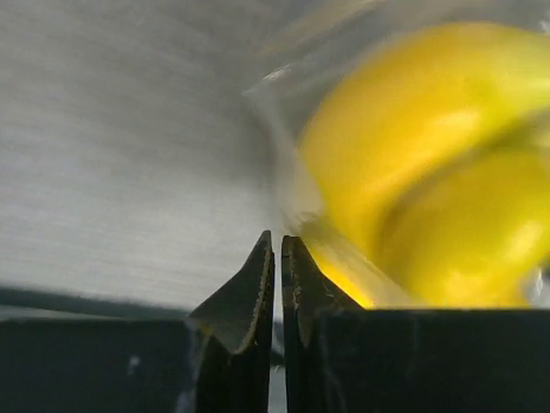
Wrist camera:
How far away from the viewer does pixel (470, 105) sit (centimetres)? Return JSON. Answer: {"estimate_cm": 13}
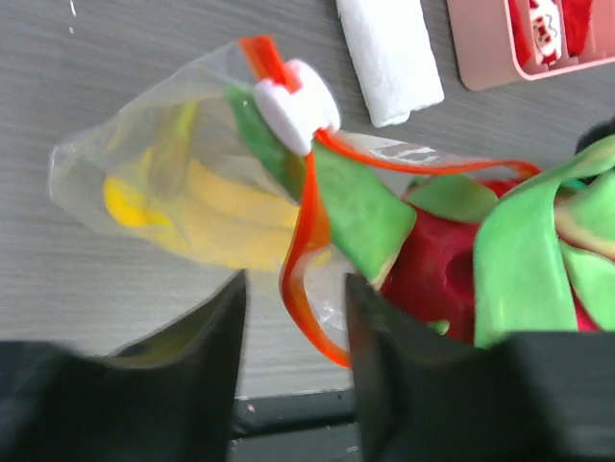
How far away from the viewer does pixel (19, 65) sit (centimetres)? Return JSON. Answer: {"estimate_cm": 29}
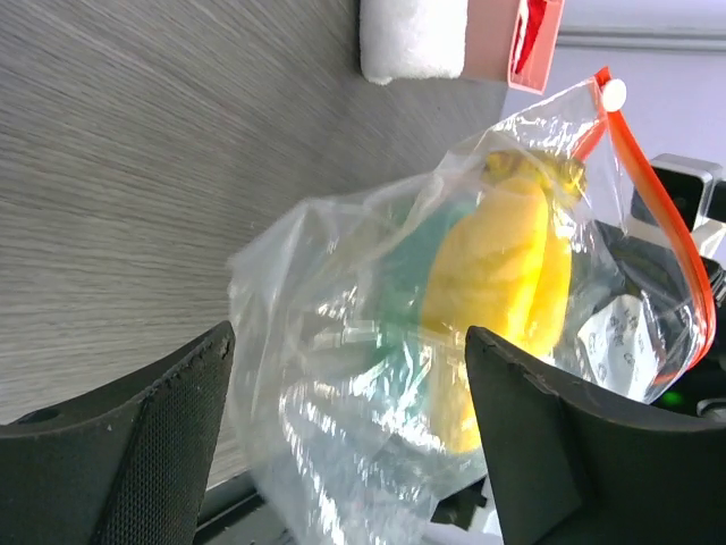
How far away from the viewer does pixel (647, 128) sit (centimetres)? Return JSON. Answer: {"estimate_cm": 79}
